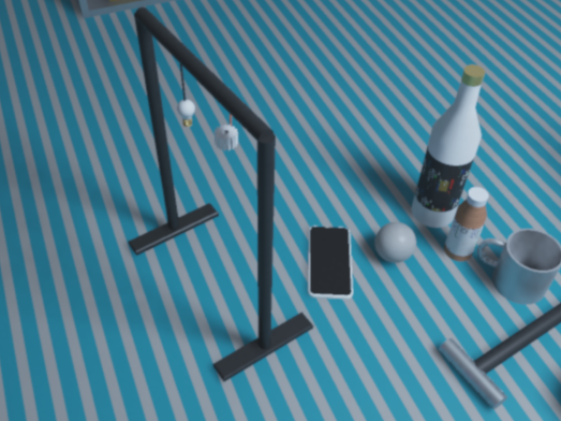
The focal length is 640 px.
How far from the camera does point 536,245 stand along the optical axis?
40.80 inches

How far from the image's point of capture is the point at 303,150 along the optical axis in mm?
1255

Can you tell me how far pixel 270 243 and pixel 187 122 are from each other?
19.3 centimetres

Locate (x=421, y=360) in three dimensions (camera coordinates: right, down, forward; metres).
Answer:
(0.208, 0.221, 0.953)

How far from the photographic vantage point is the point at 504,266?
1004 mm

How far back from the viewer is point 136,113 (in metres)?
1.32

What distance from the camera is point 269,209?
72.3cm

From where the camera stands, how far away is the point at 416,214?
1134mm

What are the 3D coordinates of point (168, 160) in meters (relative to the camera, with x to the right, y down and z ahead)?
(-0.171, -0.076, 0.983)

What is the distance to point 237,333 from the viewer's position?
3.203 ft

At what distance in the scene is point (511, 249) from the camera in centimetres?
104.9
